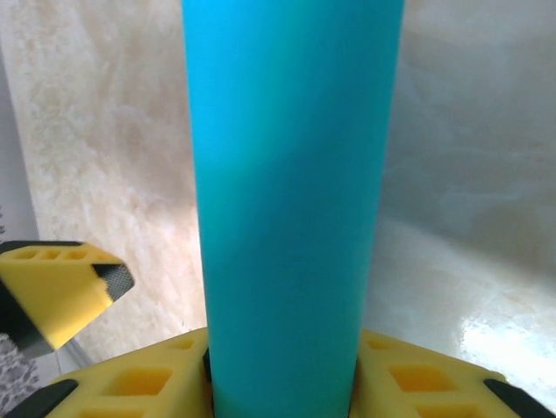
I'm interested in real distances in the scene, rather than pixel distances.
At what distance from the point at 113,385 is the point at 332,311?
0.144 feet

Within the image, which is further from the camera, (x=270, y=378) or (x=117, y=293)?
(x=117, y=293)

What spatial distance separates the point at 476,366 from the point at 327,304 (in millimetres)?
34

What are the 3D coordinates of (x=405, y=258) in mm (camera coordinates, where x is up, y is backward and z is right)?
(-18, -127, 47)

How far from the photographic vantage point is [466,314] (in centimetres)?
11.6

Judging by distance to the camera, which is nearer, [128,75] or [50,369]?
[128,75]

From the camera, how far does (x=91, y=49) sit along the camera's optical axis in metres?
0.279

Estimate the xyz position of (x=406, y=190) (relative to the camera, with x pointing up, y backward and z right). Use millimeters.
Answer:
(6, -122, 46)

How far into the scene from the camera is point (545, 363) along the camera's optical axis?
0.337 ft

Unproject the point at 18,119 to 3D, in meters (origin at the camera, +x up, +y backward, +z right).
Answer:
(0.128, -0.491, -0.371)

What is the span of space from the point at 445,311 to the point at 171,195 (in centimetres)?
18.2

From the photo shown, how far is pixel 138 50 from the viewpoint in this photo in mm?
229

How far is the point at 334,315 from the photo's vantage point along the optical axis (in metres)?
0.061

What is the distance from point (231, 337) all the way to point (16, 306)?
6.55 inches

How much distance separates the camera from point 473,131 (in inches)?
4.10

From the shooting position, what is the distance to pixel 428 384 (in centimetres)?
6.9

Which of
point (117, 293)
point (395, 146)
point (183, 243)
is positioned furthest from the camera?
point (183, 243)

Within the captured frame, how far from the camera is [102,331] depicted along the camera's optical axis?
42.0cm

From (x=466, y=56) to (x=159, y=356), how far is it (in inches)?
4.53

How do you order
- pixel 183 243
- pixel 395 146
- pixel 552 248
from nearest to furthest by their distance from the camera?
pixel 552 248
pixel 395 146
pixel 183 243

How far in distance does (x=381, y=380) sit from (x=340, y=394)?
1.2 cm

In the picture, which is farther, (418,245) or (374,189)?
(418,245)

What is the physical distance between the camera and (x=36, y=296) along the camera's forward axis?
17.2 cm
